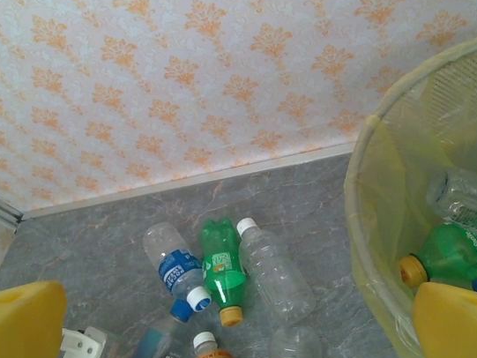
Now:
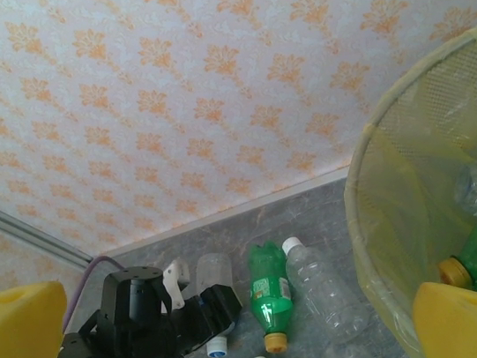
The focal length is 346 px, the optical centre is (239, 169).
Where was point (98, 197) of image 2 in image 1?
[38, 148]
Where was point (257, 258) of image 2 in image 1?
[210, 234]
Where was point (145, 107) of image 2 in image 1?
[110, 56]
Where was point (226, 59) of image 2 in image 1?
[210, 19]
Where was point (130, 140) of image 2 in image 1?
[86, 91]
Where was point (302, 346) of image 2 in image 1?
[250, 323]
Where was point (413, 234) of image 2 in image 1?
[392, 231]
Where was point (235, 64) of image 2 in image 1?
[219, 27]
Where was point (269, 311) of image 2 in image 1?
[220, 287]
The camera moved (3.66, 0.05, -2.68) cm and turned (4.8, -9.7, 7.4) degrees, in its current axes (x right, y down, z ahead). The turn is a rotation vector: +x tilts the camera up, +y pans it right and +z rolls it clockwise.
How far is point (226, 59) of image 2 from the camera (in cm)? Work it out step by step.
Same point in image 1: (210, 19)
Lens distortion: small
Corrected for the turn = (210, 19) rotated by (-4.8, 9.7, -7.4) degrees = (252, 54)
Disparity in x = 252 - 226 = 26 px
Pixels from centre = 252 - 239 = 13 px
Depth = (focal length × move right - pixels from centre × move ahead) / disparity = (346 × 3.66 - 13 × (-2.68)) / 26 = (1266.36 - (-34.84)) / 26 = 1301.2 / 26 = 50.0 cm
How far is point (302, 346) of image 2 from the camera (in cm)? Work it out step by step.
Same point in image 1: (250, 323)
Lens distortion: small
Corrected for the turn = (250, 323) rotated by (-4.8, 9.7, -7.4) degrees = (334, 357)
Disparity in x = 334 - 302 = 32 px
Pixels from centre = 334 - 239 = 95 px
Depth = (focal length × move right - pixels from centre × move ahead) / disparity = (346 × 3.66 - 95 × (-2.68)) / 32 = (1266.36 - (-254.6)) / 32 = 1520.96 / 32 = 47.5 cm
